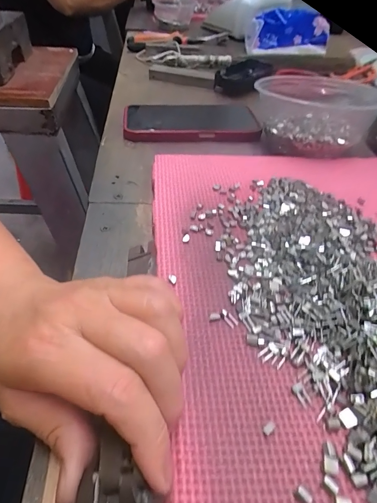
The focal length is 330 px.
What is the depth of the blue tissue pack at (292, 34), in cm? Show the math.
Edges: (245, 33), (329, 33)
True size ≈ 16.6 cm
Apparent size = 329 - 245 = 84 px
Depth = focal length × true size / apparent size = 330 × 16.6 / 84 = 65.2 cm
